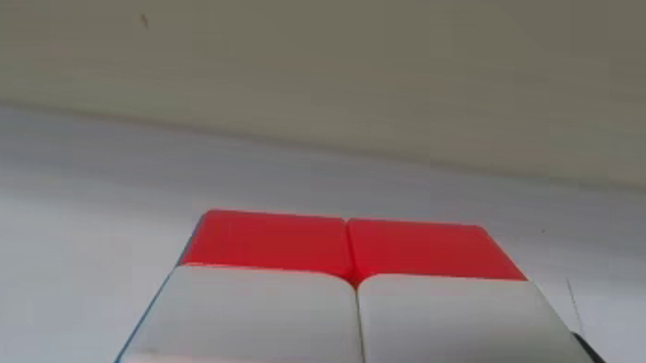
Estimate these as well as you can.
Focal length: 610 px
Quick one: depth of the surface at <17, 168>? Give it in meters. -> 0.222 m
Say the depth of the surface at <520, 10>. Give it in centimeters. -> 21.5 cm
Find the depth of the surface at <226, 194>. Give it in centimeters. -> 22.4 cm
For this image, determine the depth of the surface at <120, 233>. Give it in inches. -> 7.8 in
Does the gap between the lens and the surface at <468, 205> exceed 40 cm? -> No
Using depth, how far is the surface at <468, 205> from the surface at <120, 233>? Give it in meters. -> 0.127 m
